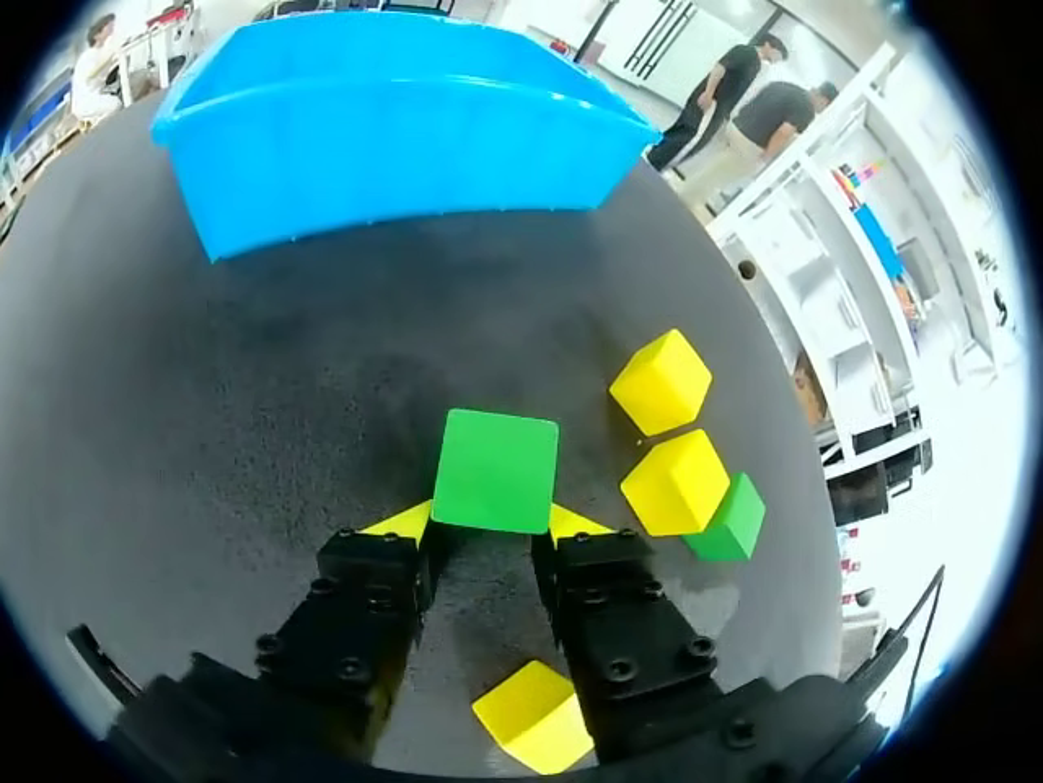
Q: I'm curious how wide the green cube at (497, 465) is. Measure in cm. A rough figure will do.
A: 3 cm
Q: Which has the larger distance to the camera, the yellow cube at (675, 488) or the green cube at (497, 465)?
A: the yellow cube
